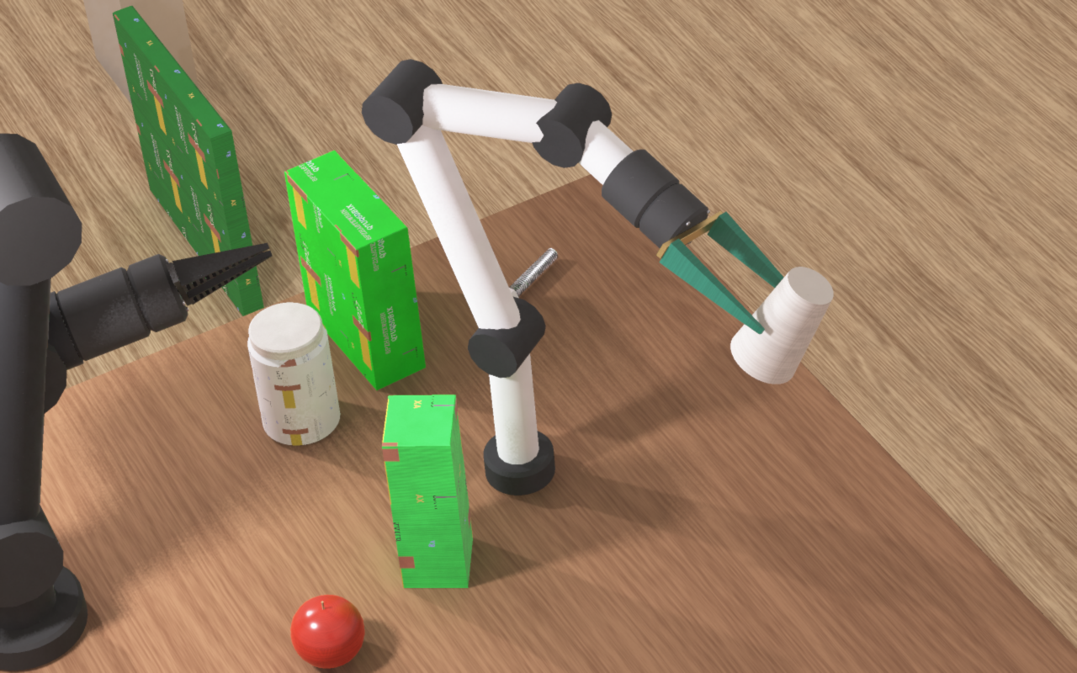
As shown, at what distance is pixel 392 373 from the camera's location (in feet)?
9.88

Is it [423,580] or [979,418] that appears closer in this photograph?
[423,580]

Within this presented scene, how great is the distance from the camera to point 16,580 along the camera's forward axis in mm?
2671

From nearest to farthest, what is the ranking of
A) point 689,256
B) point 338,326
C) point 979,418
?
point 689,256, point 338,326, point 979,418

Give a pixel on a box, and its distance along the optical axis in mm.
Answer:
(427, 490), 2691 mm

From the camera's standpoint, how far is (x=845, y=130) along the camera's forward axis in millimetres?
4594

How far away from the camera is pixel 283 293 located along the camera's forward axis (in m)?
4.38

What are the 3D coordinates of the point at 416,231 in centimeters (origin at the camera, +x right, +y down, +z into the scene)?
(-20.4, -17.4, 447.2)

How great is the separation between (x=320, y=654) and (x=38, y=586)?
291 millimetres

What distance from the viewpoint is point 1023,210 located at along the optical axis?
441.0cm

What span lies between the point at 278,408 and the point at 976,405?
4.941 ft

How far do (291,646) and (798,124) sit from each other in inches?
82.99

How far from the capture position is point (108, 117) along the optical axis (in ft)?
15.61

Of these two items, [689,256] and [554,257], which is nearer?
[689,256]

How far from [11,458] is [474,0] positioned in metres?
2.50

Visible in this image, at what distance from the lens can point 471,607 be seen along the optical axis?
276.7 centimetres

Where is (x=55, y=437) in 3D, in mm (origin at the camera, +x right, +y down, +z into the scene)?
(-539, 113, 2994)

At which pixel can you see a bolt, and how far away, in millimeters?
(533,272), 3118 millimeters

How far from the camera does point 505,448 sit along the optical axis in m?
2.85
